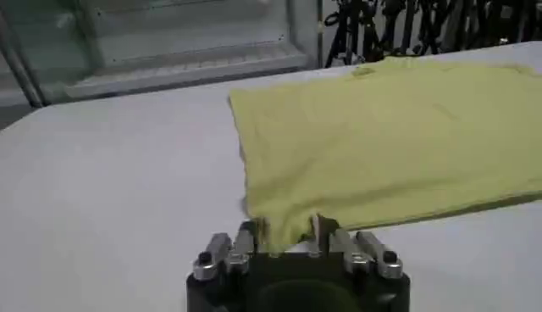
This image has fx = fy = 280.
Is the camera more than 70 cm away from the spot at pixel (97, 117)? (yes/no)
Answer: no
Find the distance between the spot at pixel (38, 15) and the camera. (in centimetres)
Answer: 97.5 cm
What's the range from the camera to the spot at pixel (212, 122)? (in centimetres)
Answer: 37.6 cm
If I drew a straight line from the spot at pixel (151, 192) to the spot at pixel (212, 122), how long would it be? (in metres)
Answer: 0.143 m
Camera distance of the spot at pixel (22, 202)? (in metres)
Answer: 0.272 m
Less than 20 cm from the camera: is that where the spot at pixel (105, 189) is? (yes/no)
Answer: no
